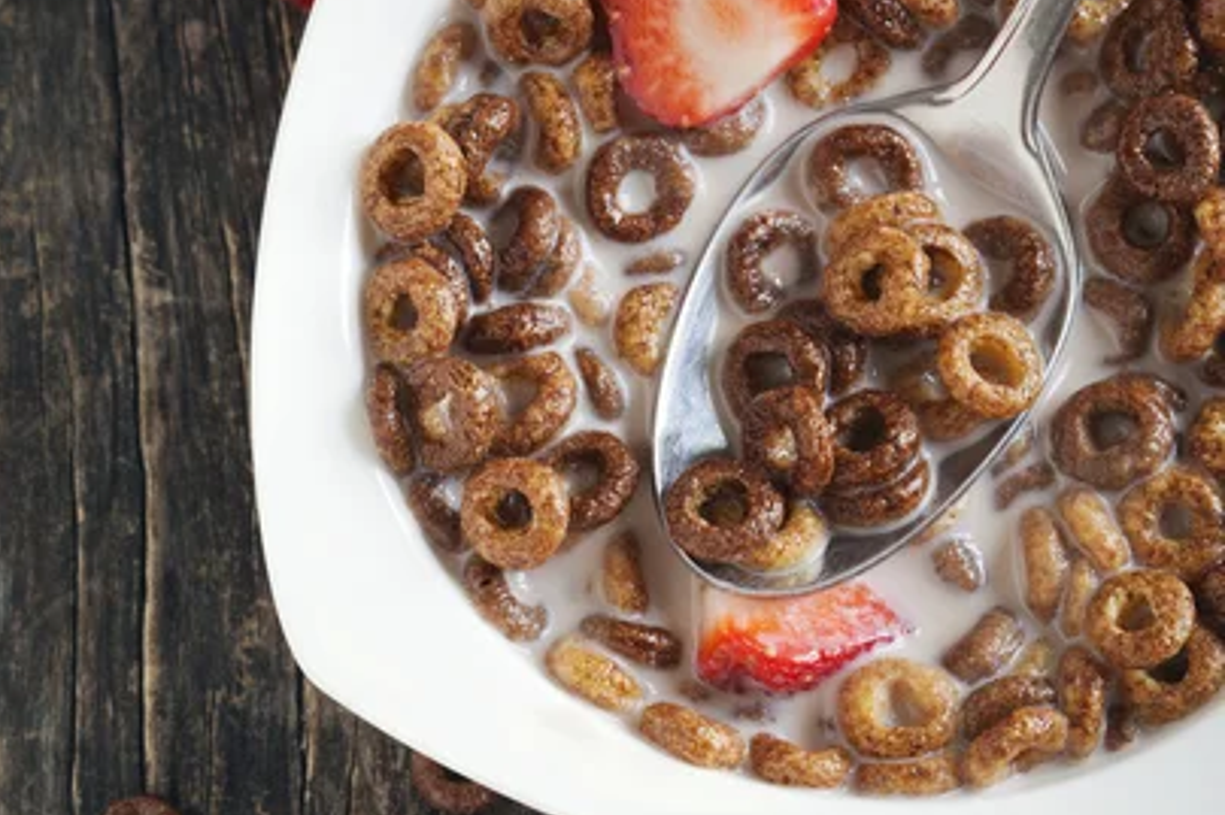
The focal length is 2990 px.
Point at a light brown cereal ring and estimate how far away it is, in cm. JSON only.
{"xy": [723, 510], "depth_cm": 35.4}
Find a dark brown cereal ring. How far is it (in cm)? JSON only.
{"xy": [856, 153], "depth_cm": 35.5}
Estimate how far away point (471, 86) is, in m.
0.36
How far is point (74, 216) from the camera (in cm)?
38.7
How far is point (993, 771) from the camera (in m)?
0.35
